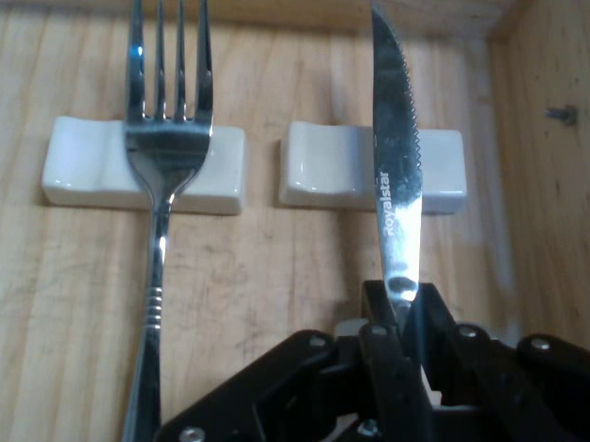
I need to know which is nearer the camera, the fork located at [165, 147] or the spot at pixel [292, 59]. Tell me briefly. Looks like the fork located at [165, 147].
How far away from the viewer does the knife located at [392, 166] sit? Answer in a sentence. That's 7.3 inches.
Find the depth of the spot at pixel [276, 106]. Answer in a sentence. The camera is 9.9 inches from the spot at pixel [276, 106].
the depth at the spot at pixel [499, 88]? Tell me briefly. Roughly 10.4 inches.
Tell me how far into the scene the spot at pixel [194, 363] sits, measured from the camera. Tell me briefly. 8.3 inches, roughly.
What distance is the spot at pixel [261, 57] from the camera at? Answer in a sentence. It's about 10.3 inches away.
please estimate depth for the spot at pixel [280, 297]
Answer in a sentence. It's roughly 8.8 inches from the lens.
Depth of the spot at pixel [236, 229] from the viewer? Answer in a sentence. The spot at pixel [236, 229] sits about 9.1 inches away.
